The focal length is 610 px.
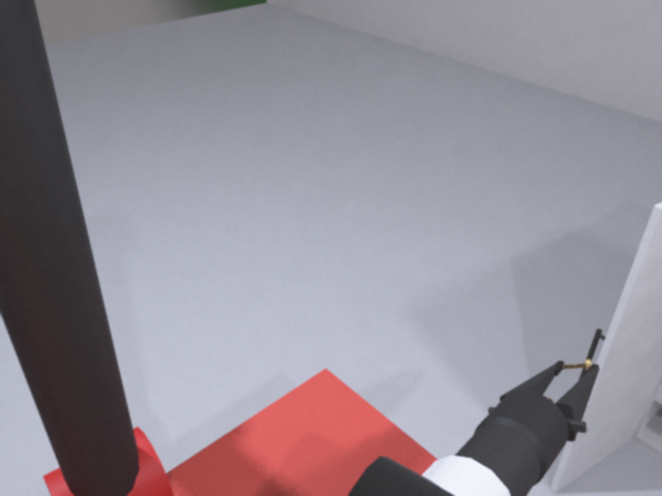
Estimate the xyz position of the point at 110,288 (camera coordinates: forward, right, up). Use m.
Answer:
(1.988, -0.724, -0.134)

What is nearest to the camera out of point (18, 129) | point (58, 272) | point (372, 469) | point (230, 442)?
point (18, 129)

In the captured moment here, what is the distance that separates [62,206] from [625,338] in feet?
3.584

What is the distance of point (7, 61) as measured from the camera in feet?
0.926

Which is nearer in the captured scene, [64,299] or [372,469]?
[64,299]

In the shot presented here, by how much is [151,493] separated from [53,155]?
341mm

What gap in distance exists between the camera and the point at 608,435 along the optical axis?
140.1 cm

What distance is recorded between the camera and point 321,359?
1.738 metres

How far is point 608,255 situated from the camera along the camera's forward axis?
2.179 metres

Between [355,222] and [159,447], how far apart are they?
1158 mm

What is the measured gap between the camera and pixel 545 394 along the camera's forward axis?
164.0 cm

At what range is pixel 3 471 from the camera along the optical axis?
1.423 meters

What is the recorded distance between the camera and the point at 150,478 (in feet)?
1.763

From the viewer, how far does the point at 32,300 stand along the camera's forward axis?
14.28 inches

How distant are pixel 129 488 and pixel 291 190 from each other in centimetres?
206.4

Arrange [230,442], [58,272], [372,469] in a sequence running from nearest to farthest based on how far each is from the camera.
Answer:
[58,272]
[372,469]
[230,442]

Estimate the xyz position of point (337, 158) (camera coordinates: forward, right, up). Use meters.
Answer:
(2.789, 0.031, 0.412)

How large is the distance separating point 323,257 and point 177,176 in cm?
87.3

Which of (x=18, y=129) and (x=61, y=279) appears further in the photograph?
(x=61, y=279)

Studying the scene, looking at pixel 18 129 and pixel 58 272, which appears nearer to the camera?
pixel 18 129

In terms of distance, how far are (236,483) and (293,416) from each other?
0.114 meters

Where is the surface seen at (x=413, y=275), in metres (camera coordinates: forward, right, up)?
(2.068, 0.280, -0.093)

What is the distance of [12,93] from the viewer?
11.45 inches
